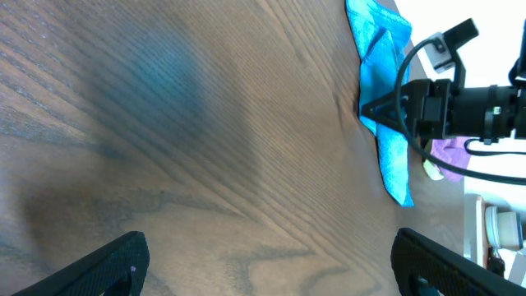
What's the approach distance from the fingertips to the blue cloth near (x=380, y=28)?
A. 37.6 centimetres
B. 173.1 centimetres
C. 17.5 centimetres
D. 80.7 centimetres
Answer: A.
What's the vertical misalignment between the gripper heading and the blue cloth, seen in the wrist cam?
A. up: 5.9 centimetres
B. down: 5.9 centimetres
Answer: A.
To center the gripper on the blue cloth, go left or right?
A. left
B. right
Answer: B.
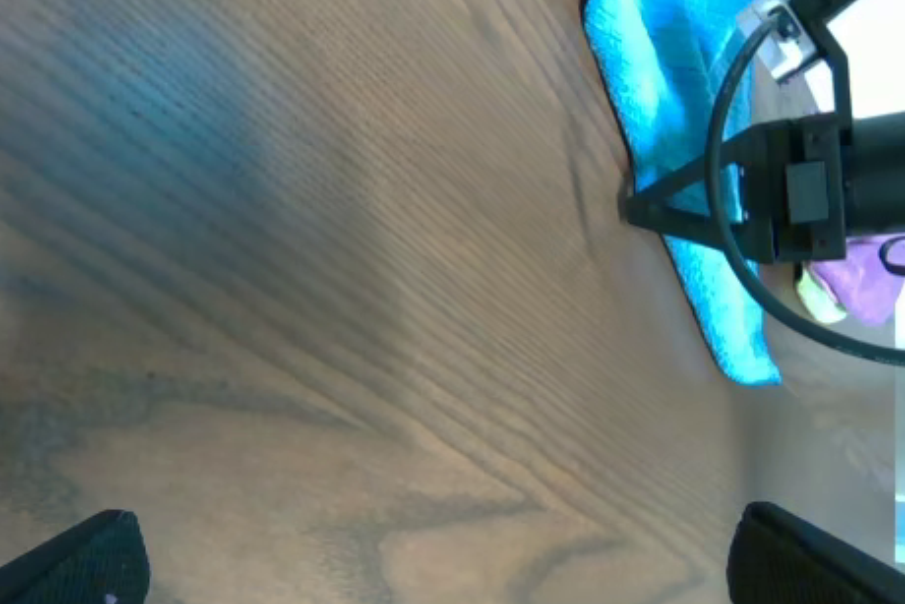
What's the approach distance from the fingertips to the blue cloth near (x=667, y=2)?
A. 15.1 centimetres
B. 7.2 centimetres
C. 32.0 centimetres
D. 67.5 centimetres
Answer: C.
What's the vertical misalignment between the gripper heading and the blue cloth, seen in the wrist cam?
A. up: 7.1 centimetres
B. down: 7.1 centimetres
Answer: A.
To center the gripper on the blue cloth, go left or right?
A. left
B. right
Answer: B.
